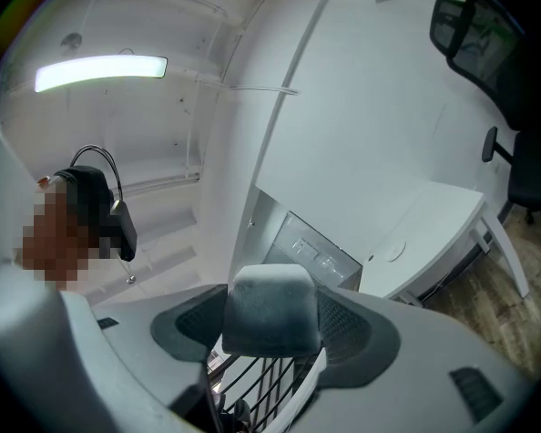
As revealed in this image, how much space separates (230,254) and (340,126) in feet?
8.317

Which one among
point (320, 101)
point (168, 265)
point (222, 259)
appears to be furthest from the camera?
point (168, 265)

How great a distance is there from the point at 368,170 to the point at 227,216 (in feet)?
6.496

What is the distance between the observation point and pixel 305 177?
48.74 inches

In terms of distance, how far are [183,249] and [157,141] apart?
3072mm

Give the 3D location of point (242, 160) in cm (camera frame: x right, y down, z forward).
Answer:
(-34.4, -68.7, 161.2)

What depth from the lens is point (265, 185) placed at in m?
1.570

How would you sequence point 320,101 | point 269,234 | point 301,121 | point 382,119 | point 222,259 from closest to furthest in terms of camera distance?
1. point 382,119
2. point 320,101
3. point 301,121
4. point 222,259
5. point 269,234

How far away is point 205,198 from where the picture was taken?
2.493m

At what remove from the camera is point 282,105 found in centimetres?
113.0

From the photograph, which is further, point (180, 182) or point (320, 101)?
point (180, 182)

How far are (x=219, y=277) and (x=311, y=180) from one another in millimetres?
3384

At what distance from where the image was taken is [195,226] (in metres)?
3.300

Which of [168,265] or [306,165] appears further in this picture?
[168,265]

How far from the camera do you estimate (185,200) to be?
2685mm

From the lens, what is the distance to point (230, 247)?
7.933 ft

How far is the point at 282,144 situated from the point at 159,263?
424.9cm

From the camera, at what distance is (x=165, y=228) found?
2715mm

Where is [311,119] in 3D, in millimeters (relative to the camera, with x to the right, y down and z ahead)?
(357, -843, 1025)

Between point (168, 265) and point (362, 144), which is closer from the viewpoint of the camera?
point (362, 144)

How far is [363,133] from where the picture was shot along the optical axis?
2.688ft

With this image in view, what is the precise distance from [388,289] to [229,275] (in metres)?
3.102

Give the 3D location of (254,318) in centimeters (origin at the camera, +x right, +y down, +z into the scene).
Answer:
(-1.1, 6.9, 7.9)
